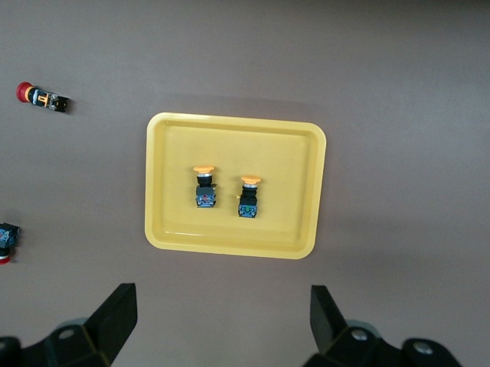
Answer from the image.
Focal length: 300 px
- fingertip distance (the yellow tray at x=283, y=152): 44 cm
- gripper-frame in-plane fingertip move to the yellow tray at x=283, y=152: right 9 cm, up 7 cm
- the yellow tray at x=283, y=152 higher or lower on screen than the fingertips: higher
